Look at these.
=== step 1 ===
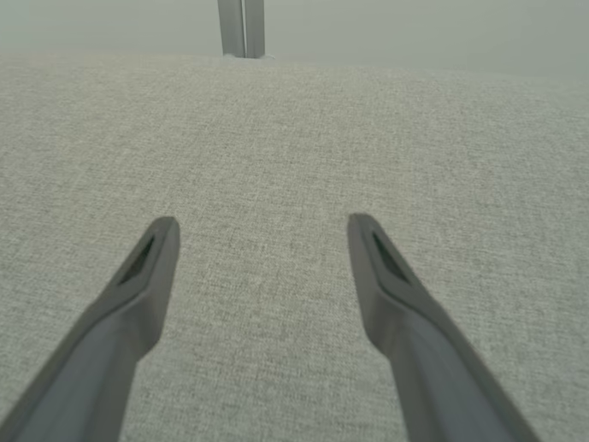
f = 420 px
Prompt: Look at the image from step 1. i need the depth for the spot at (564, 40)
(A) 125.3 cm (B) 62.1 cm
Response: (B)

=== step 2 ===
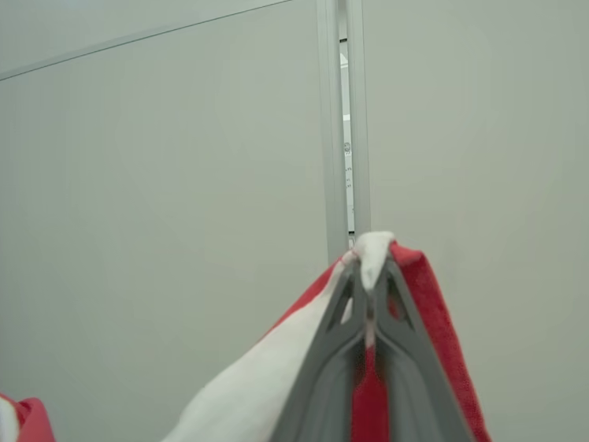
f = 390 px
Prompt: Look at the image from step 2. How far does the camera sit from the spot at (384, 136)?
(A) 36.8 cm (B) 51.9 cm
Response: (B)

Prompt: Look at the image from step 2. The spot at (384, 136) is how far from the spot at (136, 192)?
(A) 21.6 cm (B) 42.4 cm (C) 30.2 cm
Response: (B)

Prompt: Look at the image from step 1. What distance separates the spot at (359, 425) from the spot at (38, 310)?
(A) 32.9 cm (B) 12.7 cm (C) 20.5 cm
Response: (B)

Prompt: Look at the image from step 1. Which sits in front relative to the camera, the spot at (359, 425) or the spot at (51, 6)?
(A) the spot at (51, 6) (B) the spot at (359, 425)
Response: (B)

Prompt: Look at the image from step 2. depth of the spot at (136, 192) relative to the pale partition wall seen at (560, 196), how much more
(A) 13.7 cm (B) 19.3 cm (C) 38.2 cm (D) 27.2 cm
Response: (D)

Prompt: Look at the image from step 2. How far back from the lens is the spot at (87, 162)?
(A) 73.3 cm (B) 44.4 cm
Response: (A)

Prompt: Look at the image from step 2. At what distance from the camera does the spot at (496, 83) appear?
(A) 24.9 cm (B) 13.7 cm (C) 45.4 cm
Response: (C)

